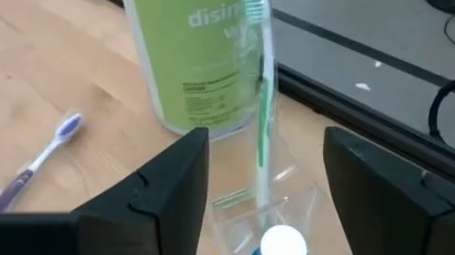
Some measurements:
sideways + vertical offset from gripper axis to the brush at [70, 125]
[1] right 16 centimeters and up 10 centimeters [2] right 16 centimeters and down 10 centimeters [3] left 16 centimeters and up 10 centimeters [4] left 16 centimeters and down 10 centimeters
4
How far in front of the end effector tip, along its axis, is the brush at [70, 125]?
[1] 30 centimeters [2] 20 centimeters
2
